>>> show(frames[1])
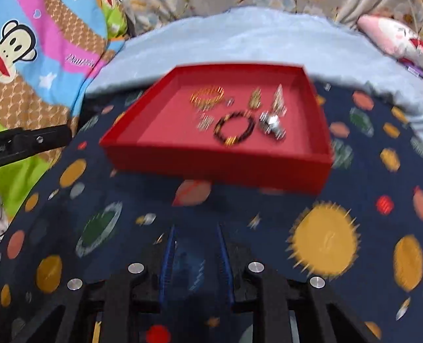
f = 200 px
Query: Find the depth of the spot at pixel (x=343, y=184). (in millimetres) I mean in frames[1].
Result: 186
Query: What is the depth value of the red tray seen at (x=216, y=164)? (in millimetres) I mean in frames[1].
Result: 188
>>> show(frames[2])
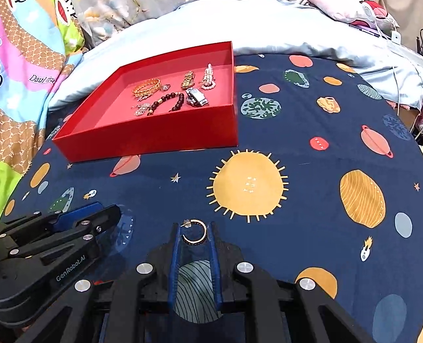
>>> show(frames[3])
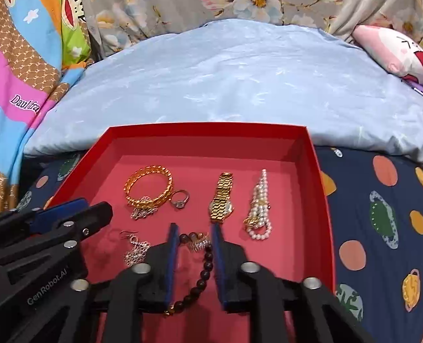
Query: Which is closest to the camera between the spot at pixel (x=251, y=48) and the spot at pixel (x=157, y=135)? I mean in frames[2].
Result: spot at pixel (x=157, y=135)
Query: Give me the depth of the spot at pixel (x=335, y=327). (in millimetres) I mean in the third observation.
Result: 45
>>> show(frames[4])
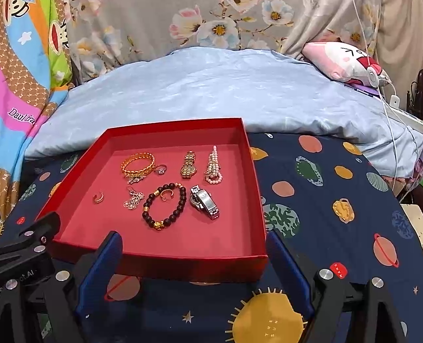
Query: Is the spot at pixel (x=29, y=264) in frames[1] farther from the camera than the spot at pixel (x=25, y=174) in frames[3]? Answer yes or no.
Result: No.
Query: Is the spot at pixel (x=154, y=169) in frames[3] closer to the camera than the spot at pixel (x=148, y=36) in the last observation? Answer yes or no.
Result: Yes.
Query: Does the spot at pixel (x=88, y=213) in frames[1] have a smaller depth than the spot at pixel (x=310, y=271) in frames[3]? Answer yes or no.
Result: No.
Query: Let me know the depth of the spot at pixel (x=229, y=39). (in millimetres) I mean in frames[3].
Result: 644
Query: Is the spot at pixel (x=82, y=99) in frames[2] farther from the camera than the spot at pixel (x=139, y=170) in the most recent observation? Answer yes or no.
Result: Yes.
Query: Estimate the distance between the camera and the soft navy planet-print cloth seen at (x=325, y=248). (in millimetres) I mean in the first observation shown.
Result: 148
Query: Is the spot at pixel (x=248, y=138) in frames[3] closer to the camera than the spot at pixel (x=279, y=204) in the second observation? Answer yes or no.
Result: No.
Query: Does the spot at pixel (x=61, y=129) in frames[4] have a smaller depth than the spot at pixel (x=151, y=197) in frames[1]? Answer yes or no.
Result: No.
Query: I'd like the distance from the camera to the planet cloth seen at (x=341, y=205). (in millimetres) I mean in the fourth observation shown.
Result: 227
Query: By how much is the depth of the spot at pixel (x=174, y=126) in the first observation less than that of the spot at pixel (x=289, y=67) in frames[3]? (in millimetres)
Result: 95
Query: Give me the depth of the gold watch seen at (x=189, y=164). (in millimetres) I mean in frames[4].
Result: 295
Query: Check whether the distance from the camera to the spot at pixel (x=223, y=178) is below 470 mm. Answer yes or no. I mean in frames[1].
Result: Yes.
